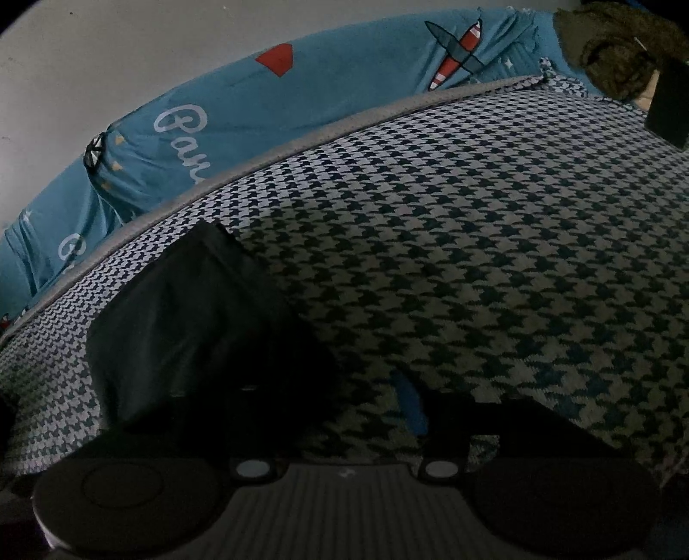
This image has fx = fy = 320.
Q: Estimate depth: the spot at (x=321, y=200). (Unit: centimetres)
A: 30.5 cm
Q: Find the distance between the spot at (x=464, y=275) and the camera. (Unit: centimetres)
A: 20.6 cm
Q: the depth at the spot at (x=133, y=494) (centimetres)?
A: 4.3 cm
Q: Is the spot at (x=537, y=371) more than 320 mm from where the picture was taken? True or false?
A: false
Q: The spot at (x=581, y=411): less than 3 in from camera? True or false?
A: false
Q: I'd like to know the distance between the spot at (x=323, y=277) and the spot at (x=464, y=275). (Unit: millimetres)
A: 101 mm
